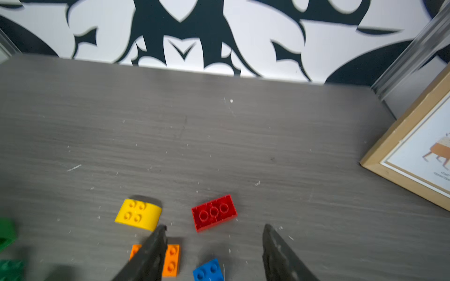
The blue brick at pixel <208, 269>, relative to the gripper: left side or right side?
Left

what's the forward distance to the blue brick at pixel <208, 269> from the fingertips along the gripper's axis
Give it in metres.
0.042 m

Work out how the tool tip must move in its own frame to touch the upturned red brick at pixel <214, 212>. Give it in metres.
Left 0.005 m, down 0.102 m and forward 0.101 m

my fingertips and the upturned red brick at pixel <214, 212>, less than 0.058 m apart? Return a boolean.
False

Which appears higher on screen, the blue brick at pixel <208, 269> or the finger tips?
The finger tips

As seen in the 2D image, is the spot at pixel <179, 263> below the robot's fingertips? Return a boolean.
True

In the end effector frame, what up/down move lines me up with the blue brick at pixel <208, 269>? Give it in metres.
Down 0.124 m

